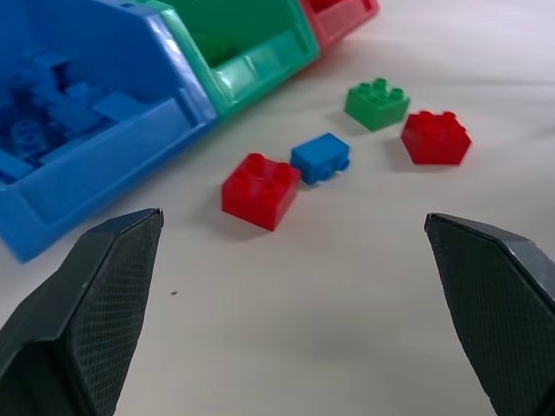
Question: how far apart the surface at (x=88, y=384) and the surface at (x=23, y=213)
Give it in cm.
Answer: 11.6 centimeters

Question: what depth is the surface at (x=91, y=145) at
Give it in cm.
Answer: 17.0 centimeters

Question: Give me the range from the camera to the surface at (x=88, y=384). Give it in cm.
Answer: 6.1 centimeters

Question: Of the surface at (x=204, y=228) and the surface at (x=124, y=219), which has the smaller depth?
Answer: The surface at (x=124, y=219)

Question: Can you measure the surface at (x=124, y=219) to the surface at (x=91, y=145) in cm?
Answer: 10.1 centimeters

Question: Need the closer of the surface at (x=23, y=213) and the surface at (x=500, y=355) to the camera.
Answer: The surface at (x=500, y=355)

